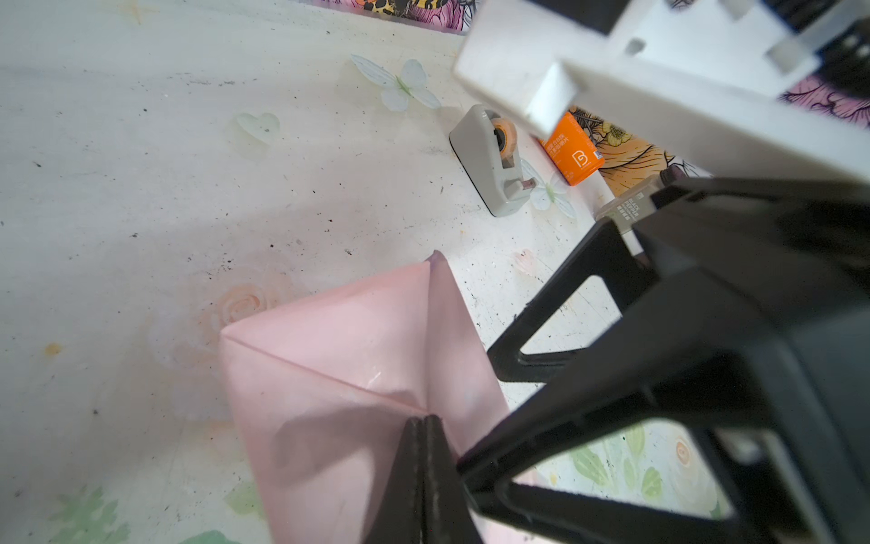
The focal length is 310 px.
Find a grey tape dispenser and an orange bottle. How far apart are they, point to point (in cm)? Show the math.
Grey tape dispenser: pixel (495, 159), depth ≈ 34.6 cm
Orange bottle: pixel (572, 150), depth ≈ 43.7 cm
Gap in the image plane ≈ 13.8 cm
Depth gap = 43.7 − 34.6 = 9.1 cm
Straight-line distance = √(gap in the image plane² + depth gap²) = √(13.8² + 9.1²) = 16.5 cm
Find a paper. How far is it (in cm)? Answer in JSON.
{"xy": [359, 377], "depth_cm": 10.2}
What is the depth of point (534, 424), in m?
0.073
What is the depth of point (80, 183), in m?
0.197
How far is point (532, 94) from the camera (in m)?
0.076
